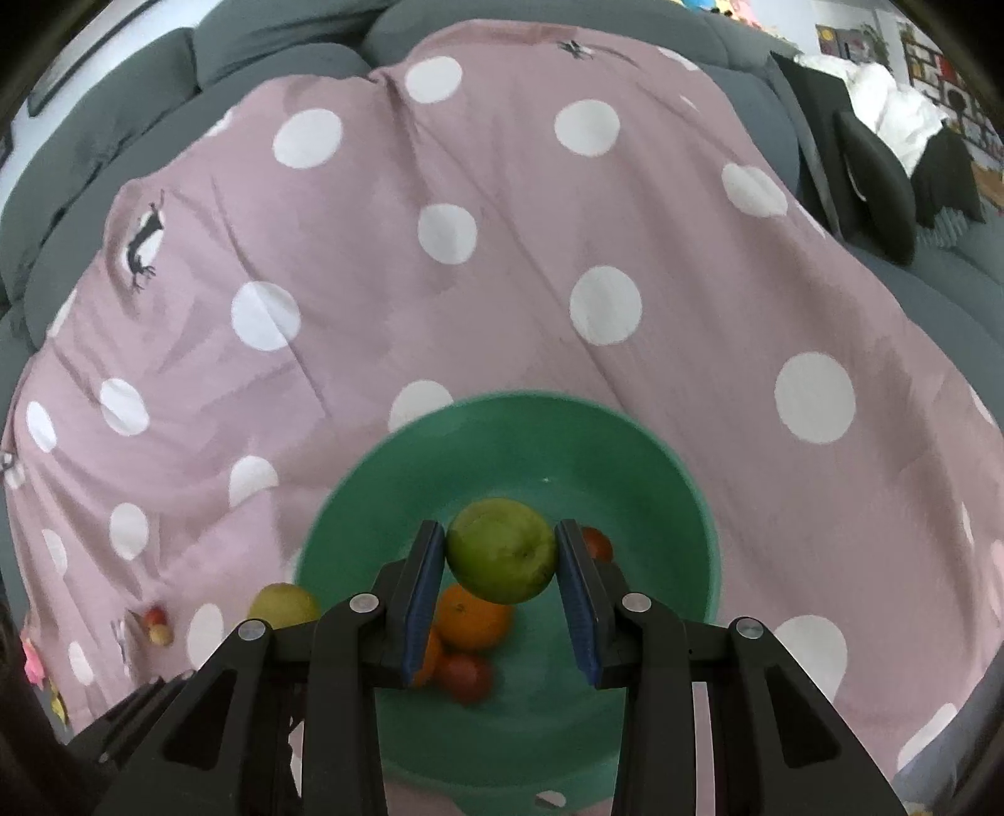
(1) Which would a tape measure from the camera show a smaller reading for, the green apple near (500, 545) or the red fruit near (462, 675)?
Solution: The green apple.
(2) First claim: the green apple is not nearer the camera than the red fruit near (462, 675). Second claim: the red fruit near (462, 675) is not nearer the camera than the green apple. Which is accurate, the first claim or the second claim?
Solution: The second claim.
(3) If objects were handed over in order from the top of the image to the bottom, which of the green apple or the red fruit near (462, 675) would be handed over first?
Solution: The green apple.
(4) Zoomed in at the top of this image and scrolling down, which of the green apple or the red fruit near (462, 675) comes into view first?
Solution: The green apple.
